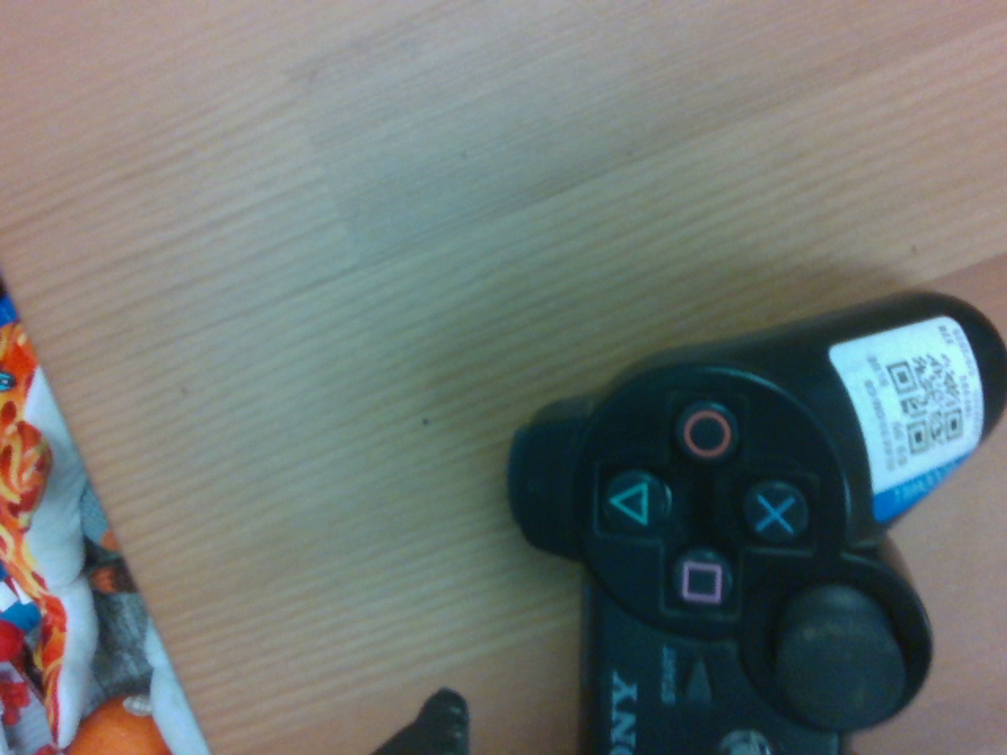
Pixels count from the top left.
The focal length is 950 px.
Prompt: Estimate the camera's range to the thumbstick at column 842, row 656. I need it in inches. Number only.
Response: 5.9

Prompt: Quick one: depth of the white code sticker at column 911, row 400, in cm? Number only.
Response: 16.2

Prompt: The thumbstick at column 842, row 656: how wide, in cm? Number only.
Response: 1.9

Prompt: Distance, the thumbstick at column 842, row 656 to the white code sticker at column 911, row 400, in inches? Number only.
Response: 1.8

